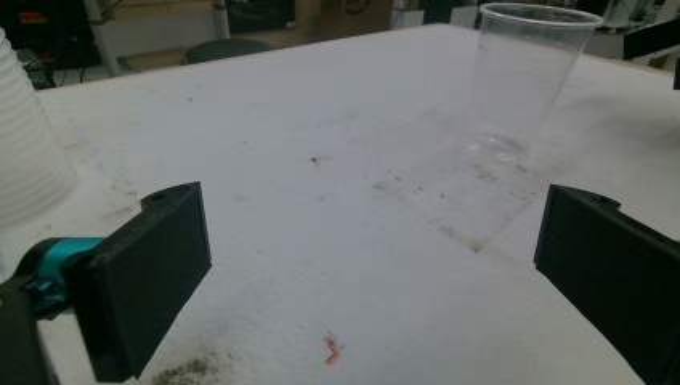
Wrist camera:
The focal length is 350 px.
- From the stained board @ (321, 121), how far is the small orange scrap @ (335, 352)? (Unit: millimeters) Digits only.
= 202
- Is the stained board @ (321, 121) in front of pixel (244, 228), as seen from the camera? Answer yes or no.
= no
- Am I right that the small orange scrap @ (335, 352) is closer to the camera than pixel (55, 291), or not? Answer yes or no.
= no
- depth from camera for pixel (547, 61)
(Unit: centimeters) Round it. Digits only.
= 22
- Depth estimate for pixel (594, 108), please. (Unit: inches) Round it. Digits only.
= 14
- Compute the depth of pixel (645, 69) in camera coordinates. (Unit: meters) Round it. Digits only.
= 0.47
